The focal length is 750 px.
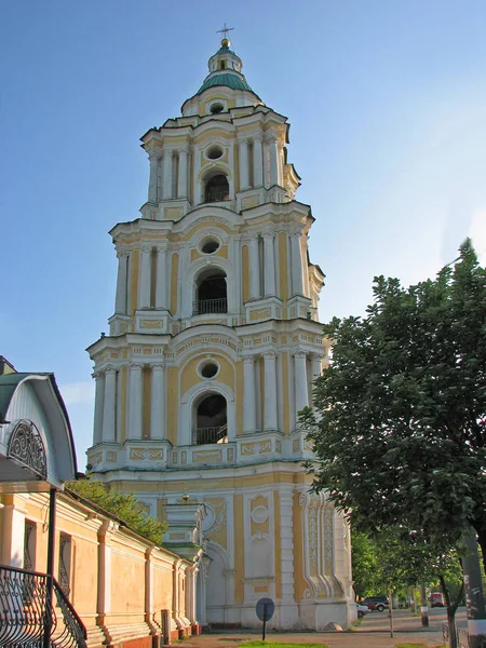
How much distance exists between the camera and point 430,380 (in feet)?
47.9

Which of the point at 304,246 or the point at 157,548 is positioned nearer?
the point at 157,548

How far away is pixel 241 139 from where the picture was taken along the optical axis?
38156mm

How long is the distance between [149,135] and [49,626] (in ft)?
110

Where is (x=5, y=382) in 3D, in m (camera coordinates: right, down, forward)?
(-2.56, 0.64, 8.11)

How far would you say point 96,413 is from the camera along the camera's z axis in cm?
3378

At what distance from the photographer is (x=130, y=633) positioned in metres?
15.8

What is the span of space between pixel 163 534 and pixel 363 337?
42.3 feet

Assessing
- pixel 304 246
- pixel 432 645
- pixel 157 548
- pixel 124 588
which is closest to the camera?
pixel 124 588

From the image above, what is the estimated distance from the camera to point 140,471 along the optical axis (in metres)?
31.2

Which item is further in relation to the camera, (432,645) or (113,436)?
(113,436)

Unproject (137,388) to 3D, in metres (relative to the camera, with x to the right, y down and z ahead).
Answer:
(-4.63, 2.82, 32.97)

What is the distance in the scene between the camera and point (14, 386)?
8.09 meters

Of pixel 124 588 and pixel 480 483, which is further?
pixel 124 588

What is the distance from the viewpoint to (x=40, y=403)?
896cm

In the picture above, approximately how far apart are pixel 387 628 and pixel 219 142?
81.9ft

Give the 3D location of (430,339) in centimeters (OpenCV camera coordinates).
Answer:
(384, 32, 1536)

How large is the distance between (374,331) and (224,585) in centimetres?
1746

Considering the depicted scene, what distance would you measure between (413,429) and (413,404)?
0.49m

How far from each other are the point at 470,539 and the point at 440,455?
7.52 feet

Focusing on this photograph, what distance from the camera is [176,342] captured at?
1329 inches

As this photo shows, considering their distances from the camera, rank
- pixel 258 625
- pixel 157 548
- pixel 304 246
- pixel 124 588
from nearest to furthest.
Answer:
pixel 124 588
pixel 157 548
pixel 258 625
pixel 304 246

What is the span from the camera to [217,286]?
3809 cm
